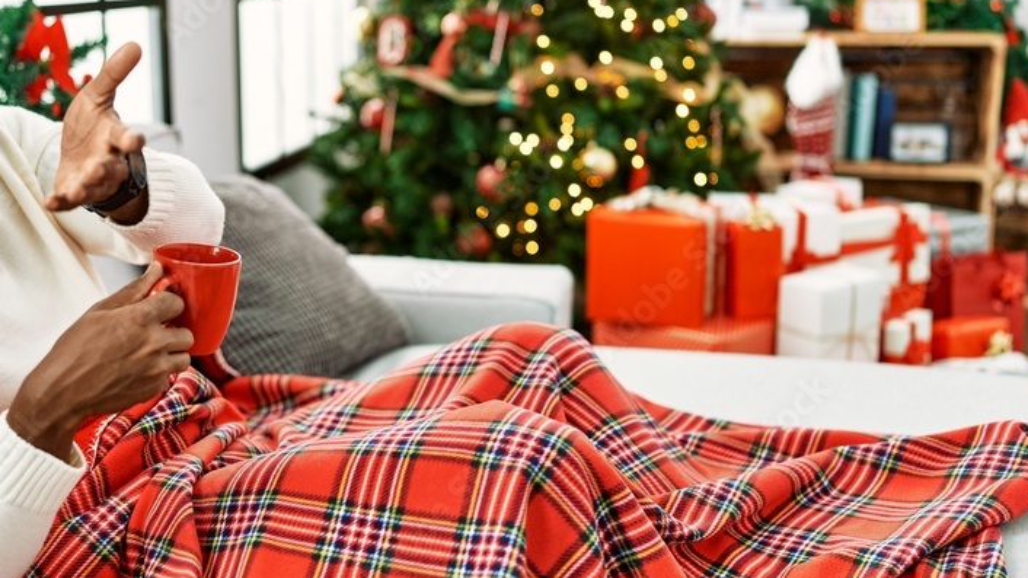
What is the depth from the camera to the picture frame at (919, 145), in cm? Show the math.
Opposite edges: (890, 143), (950, 143)
Physical span across the view ~ 20.0 cm
Apparent span = 950 - 890 = 60 px
Focal length ~ 1270 px
Depth = focal length * physical span / apparent span = 1270 * 20.0 / 60 = 423.3 cm
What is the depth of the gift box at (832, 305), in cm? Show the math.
Opposite edges: (777, 304), (886, 304)
Physical span across the view ~ 23.1 cm
Apparent span = 886 - 777 = 109 px
Depth = focal length * physical span / apparent span = 1270 * 23.1 / 109 = 269.1 cm
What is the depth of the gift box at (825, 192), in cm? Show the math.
Opposite edges: (776, 189), (862, 195)
Physical span across the view ~ 20.5 cm
Apparent span = sqrt((862 - 776)**2 + (195 - 189)**2) = 86 px
Depth = focal length * physical span / apparent span = 1270 * 20.5 / 86 = 302.7 cm
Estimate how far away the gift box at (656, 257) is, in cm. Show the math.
Opposite edges: (648, 186), (648, 326)
Physical span across the view ~ 31.2 cm
Apparent span = 326 - 186 = 140 px
Depth = focal length * physical span / apparent span = 1270 * 31.2 / 140 = 283.0 cm
